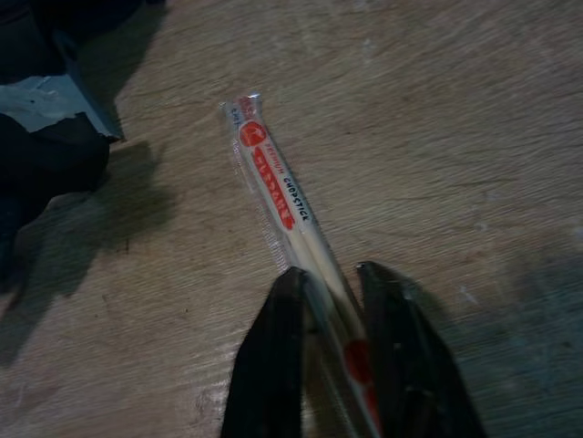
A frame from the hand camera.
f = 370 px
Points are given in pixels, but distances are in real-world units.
Euclidean distance the point at (400,149) to the point at (103,120): 120 mm
the point at (7,250) depth estimate: 127 mm
distance from camera to the point at (330,136): 138 mm
